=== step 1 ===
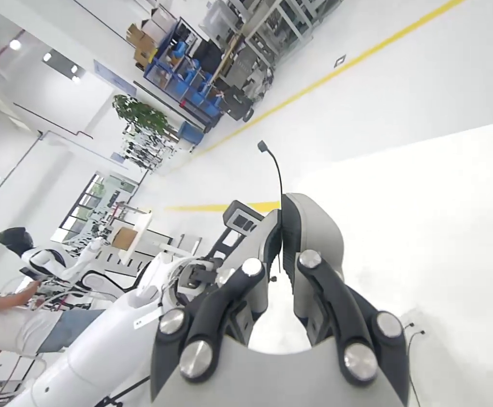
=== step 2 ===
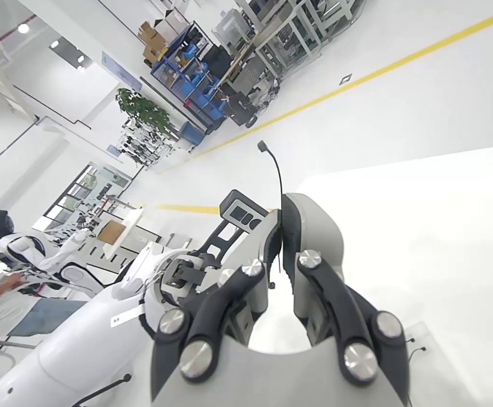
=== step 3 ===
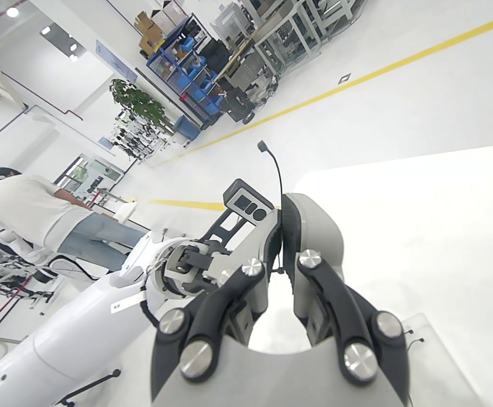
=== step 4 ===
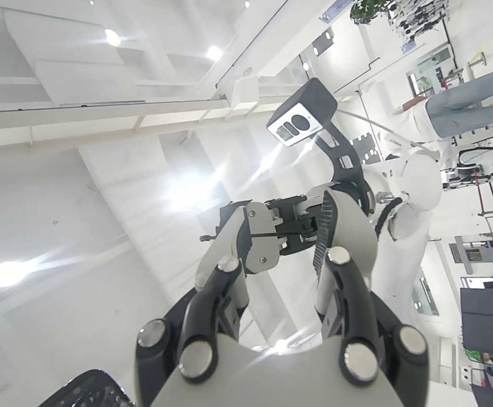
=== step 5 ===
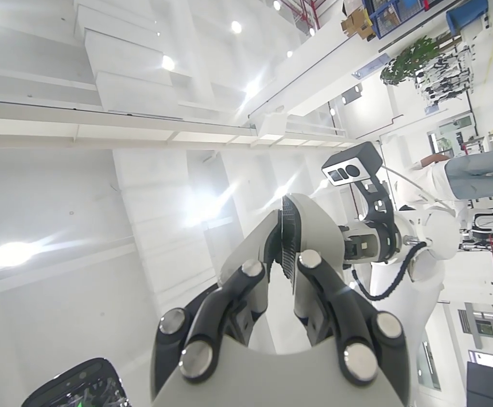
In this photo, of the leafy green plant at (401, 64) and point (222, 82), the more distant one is point (222, 82).
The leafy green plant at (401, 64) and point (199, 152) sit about 5.08 m from each other.
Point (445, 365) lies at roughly 5.03 m from the camera.
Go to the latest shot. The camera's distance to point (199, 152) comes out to 5.81 m.
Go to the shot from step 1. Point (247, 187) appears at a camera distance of 2.55 m.
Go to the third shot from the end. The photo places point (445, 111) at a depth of 1.16 m.
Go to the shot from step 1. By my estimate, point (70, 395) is 0.31 m from the camera.
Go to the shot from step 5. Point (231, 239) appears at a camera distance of 5.72 m.
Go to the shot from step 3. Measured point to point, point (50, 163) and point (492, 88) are 7.90 m apart.
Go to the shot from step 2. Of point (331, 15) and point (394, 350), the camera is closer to point (394, 350).
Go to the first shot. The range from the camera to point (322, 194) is 0.52 m.
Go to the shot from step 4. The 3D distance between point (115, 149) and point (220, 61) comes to 3.47 m.
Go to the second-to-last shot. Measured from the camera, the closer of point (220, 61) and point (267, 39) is point (267, 39).
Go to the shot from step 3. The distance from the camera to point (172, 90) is 5.13 m.
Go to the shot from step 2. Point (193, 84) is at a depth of 4.79 m.
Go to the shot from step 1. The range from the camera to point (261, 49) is 3.84 m.
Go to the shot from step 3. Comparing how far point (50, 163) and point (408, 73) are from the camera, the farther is point (50, 163).
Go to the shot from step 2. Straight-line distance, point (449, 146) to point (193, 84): 4.85 m.
